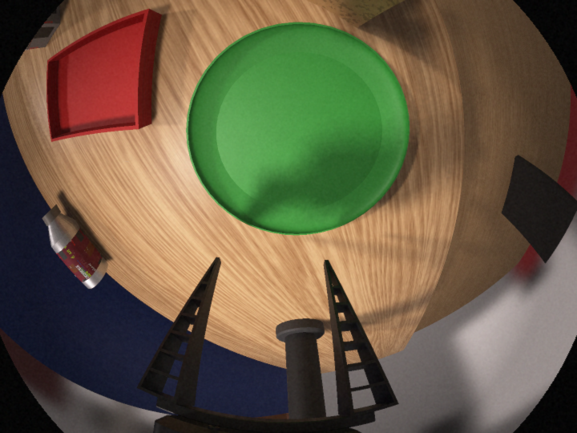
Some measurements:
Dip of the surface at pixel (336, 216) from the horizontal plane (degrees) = 25°
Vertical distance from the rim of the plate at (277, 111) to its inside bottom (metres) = 0.010 m
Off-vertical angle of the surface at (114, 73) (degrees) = 90°
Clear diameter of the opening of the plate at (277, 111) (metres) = 0.155 m
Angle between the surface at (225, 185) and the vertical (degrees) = 72°
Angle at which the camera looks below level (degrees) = 53°
